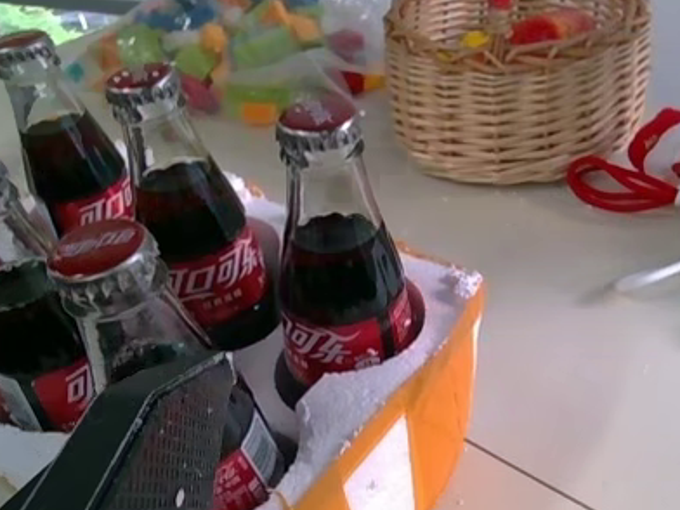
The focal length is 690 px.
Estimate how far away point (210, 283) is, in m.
0.281
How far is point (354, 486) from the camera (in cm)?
23.0
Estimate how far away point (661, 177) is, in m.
0.463
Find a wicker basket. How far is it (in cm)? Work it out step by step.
Position in the image: (502, 115)
Opposite edges: (388, 81), (649, 60)
Size in pixels = √((649 − 388)² + (81 − 60)²) = 262 px
Real size ≈ 18.6 cm
Depth = focal length × real size / size in pixels = 690 × 18.6 / 262 = 49.0 cm
